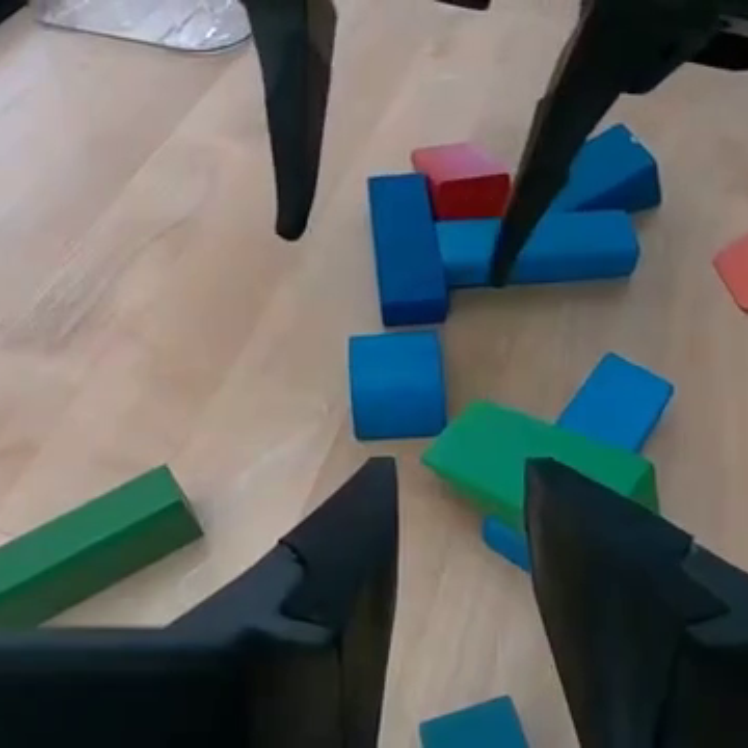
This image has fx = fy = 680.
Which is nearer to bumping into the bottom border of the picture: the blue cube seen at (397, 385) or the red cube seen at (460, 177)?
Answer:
the blue cube
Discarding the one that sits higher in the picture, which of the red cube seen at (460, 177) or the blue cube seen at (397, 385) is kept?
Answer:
the blue cube
